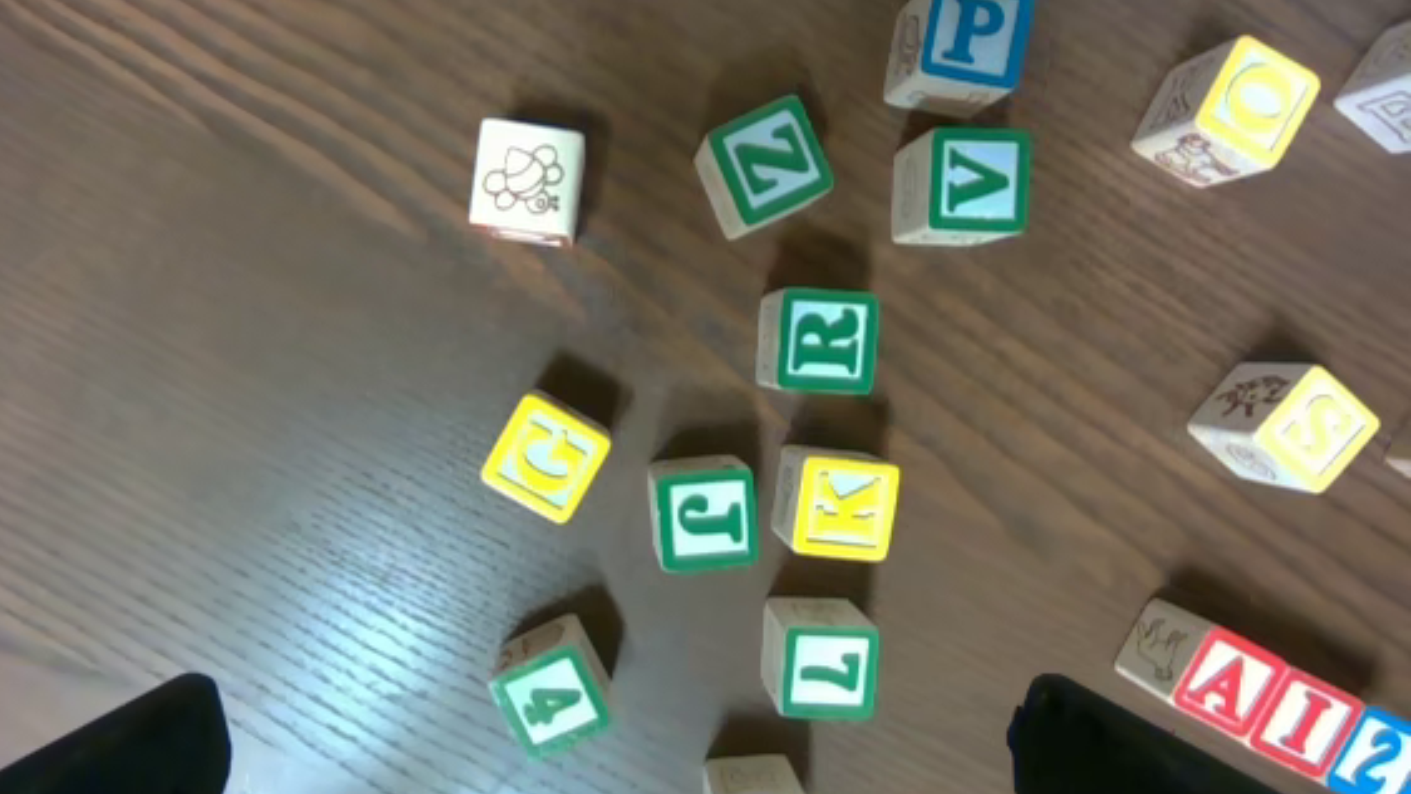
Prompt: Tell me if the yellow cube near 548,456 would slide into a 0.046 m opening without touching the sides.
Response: yep

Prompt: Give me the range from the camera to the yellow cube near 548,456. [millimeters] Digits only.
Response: 246

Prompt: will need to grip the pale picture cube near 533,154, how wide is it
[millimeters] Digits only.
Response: 31

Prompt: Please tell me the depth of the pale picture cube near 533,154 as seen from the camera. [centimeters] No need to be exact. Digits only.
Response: 24

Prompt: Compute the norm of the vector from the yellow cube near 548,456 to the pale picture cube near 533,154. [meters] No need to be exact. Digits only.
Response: 0.09

